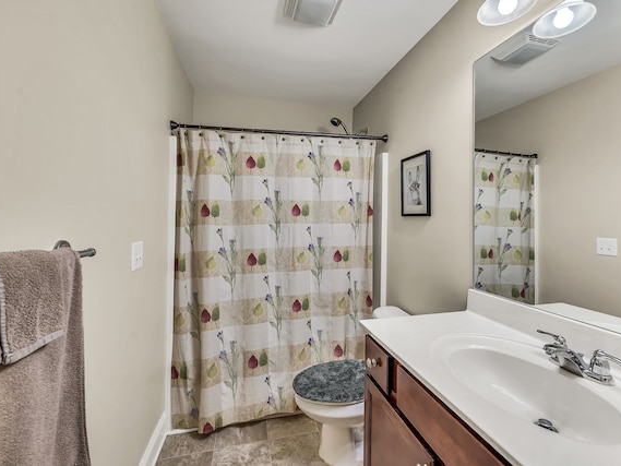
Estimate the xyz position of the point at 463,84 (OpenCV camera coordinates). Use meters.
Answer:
(0.72, -0.70, 1.34)

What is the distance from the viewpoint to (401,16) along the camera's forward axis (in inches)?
58.5

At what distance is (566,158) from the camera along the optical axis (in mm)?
937

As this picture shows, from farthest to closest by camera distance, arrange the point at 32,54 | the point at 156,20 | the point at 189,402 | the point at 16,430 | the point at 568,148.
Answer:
the point at 189,402
the point at 156,20
the point at 568,148
the point at 32,54
the point at 16,430

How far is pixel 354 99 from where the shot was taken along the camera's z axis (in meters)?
2.50

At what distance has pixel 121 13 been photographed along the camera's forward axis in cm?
109

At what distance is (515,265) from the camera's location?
114 centimetres

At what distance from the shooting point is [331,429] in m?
1.50

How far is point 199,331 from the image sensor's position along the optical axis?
5.87ft

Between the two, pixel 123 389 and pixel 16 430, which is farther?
pixel 123 389

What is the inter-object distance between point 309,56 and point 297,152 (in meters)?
0.61

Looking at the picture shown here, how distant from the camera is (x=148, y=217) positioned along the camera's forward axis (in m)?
1.43

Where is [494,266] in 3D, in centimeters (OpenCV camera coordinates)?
(80, 15, 121)

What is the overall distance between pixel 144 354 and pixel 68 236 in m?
0.82

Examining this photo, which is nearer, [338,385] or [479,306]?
[479,306]

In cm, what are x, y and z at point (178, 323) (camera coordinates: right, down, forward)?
(-79, 54, 176)

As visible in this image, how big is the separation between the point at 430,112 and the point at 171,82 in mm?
1513

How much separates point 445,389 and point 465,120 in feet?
3.81

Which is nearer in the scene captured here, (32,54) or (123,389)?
(32,54)

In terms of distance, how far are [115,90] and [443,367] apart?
1.43m

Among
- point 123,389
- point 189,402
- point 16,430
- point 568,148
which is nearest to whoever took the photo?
point 16,430

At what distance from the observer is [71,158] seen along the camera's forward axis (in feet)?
2.75

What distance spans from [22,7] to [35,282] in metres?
0.60
